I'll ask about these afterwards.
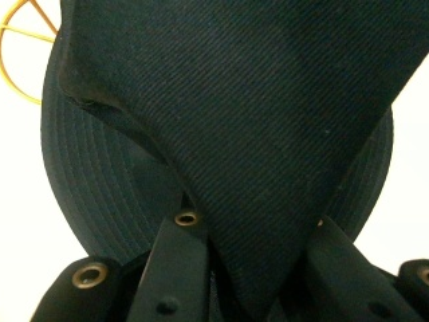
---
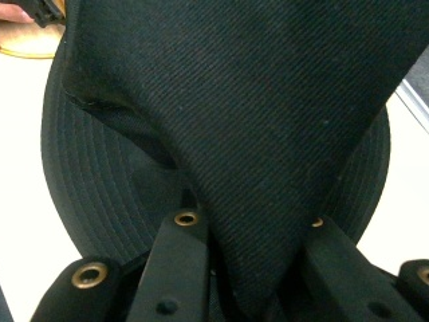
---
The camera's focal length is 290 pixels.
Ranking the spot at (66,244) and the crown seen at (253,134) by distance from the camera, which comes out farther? The spot at (66,244) is further.
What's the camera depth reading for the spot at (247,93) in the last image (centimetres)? Its depth is about 6.4 cm.
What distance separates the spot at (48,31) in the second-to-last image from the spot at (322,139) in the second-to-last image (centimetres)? It's about 39.0 cm.
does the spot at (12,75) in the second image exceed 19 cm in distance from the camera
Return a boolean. True
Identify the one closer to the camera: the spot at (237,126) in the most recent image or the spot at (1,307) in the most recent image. That would be the spot at (237,126) in the most recent image.
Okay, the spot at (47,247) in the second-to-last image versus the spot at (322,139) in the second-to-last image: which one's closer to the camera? The spot at (322,139) in the second-to-last image sits closer.
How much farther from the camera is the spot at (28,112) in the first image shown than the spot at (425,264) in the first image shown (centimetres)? 26.2 cm more distance.
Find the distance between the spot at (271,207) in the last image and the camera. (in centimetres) Its depth is about 6.6 cm.
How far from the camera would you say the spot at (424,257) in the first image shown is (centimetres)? 33.7 cm from the camera.
